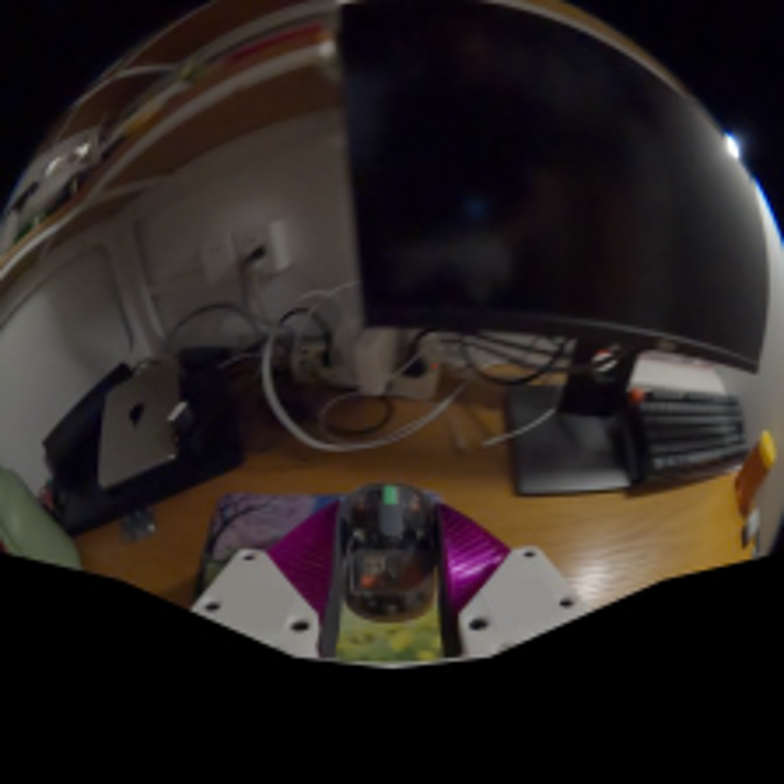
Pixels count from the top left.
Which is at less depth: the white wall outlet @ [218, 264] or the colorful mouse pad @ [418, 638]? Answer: The colorful mouse pad is nearer.
